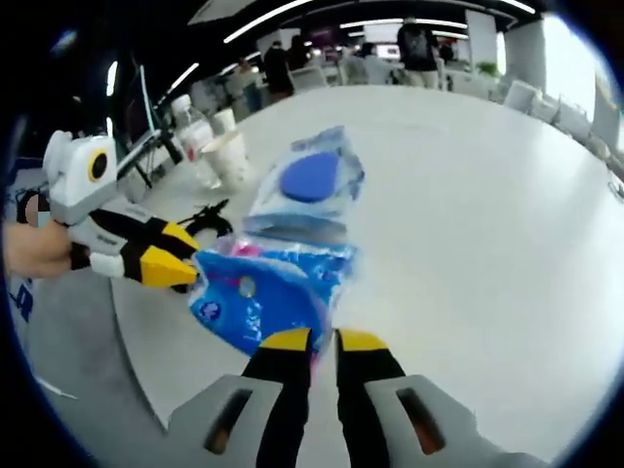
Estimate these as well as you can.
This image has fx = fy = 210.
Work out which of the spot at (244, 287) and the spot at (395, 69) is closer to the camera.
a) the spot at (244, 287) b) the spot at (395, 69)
a)

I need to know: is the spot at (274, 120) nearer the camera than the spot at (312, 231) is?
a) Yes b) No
b)

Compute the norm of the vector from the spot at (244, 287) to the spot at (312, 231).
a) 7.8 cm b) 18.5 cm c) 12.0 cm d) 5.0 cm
a)

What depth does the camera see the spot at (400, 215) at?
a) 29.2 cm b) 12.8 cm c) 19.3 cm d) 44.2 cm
c)

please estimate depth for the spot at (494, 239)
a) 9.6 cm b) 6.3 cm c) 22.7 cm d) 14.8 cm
d)

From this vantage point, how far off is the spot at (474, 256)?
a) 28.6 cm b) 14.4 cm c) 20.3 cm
b)

